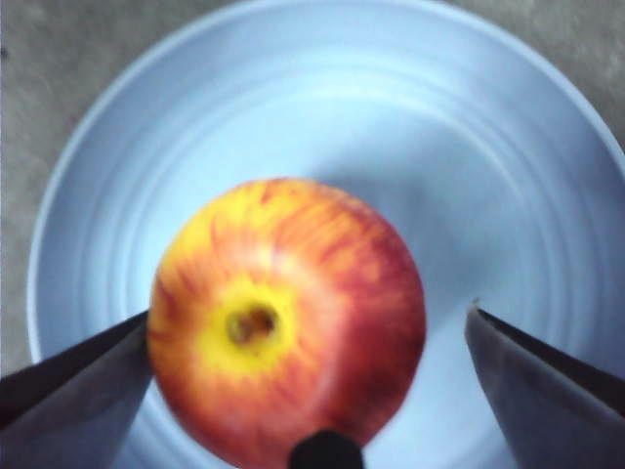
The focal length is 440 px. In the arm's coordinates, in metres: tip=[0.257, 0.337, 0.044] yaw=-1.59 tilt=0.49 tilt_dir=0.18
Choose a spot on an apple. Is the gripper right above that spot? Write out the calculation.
Apple: pixel (287, 315)
Spot straight below the gripper: (319, 318)
Error right in the image ≈ -0.003 m
Error up in the image ≈ 0.004 m
Image right, in the arm's axes = (cos(yaw), sin(yaw)) = (cos(-1.59), sin(-1.59)) = (-0.019, -1.000)
Image up, in the arm's axes = (-sin(yaw), cos(yaw)) = (1.000, -0.019)
Move = error right × image right + error up × image up = -0.003 × (-0.019, -1.000) + 0.004 × (1.000, -0.019) = (0.004, 0.003) m
New position = tip + move = (0.257, 0.337) + (0.004, 0.003) = (0.261, 0.340) m
Distance to move = √(0.004² + 0.003²) = 0.005 m
Lined up (within 0.02 m)? 0.005 < 0.02, so yes
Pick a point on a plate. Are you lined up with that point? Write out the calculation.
Plate: pixel (408, 105)
Spot straight below the gripper: (319, 318)
Error right in the image ≈ 0.030 m
Error up in the image ≈ 0.078 m
Image right, in the arm's axes = (cos(yaw), sin(yaw)) = (cos(-1.59), sin(-1.59)) = (-0.019, -1.000)
Image up, in the arm's axes = (-sin(yaw), cos(yaw)) = (1.000, -0.019)
Move = error right × image right + error up × image up = 0.030 × (-0.019, -1.000) + 0.078 × (1.000, -0.019) = (0.077, -0.031) m
New position = tip + move = (0.257, 0.337) + (0.077, -0.031) = (0.334, 0.306) m
Distance to move = √(0.077² + (-0.031)²) = 0.083 m
Lined up (within 0.02 m)? 0.083 ≥ 0.02, so no
